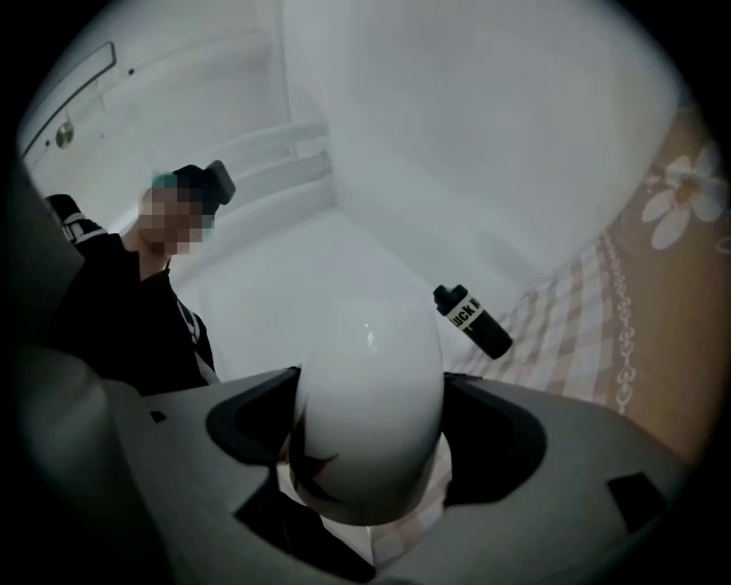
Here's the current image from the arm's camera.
**How much farther than the spot at pixel (443, 162) is the spot at pixel (331, 187) from the camera? Reply in plain English.**
The front-to-back separation from the spot at pixel (443, 162) back to the spot at pixel (331, 187) is 58.1 cm.

**is the spot at pixel (476, 343) closer than 20 cm to the camera
Return a boolean.**
False

**Need the closer of the spot at pixel (316, 191) and the spot at pixel (483, 200) to the camera. Reply in plain English.**
Between the spot at pixel (316, 191) and the spot at pixel (483, 200), the lens is nearest to the spot at pixel (483, 200).

**How far from the camera would you say the spot at pixel (519, 304) is? Reply in plain English.**
In camera coordinates, the spot at pixel (519, 304) has a depth of 40.1 cm.

**Give me the range from the camera to the spot at pixel (471, 229). Reply in plain English.**
In camera coordinates, the spot at pixel (471, 229) has a depth of 46.5 cm.

**Tell me how far it is between the spot at pixel (519, 304) and the spot at pixel (316, 191). Reply in plain English.**
The segment joining the spot at pixel (519, 304) and the spot at pixel (316, 191) has a length of 115.2 cm.

